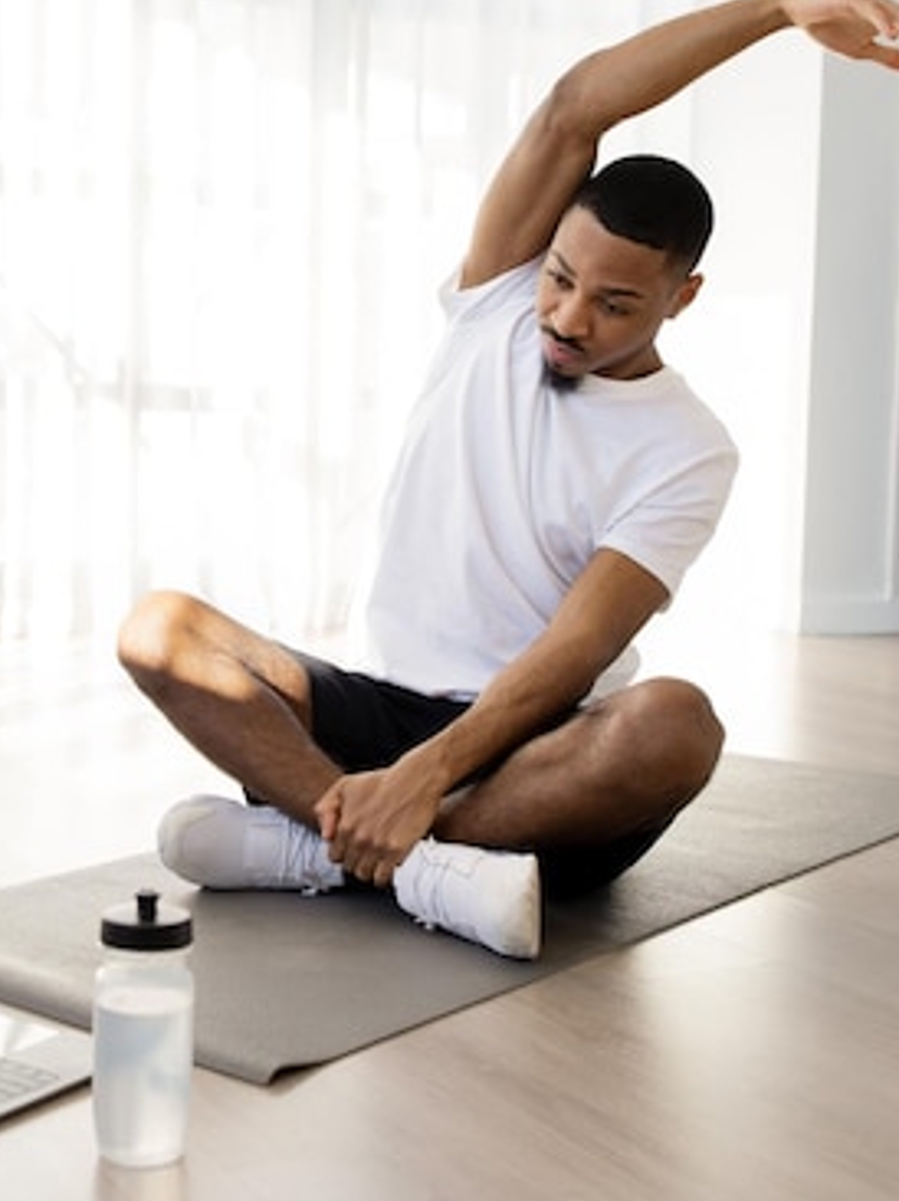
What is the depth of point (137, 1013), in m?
1.390
